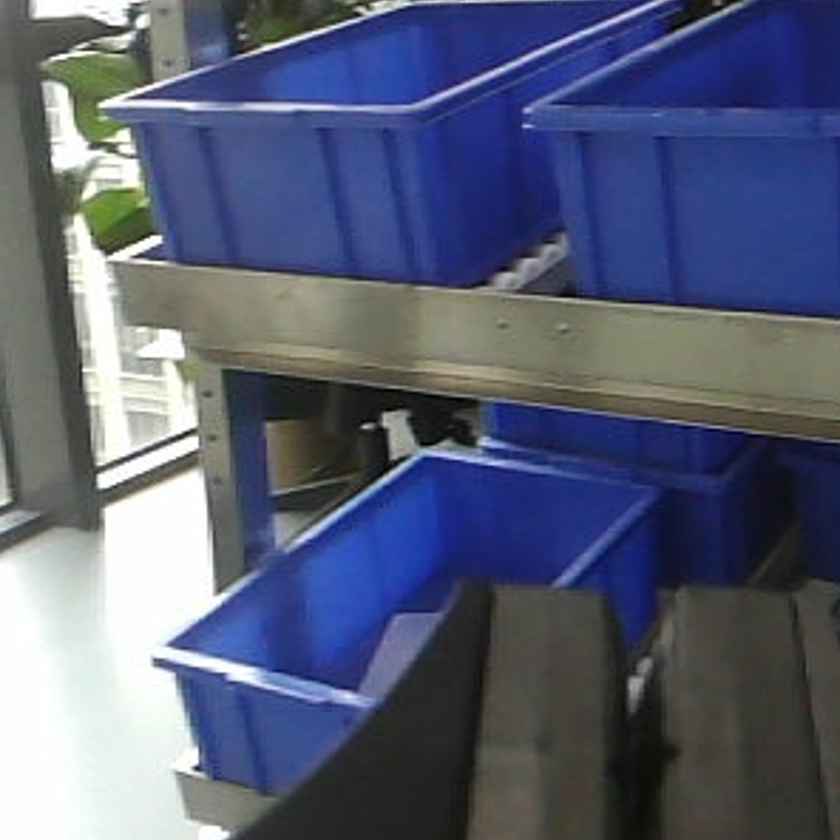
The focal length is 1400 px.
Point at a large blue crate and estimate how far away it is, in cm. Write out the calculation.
Position in the image: (305, 645)
Edge pixels: (182, 693), (655, 492)
Size in pixels = √((655 - 182)² + (693 - 492)²) = 514 px
Actual size ≈ 53.5 cm
Depth = focal length · actual size / size in pixels = 1400 · 53.5 / 514 = 145.7 cm
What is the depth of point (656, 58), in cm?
111.9
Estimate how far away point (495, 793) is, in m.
0.087
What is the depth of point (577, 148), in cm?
101.4
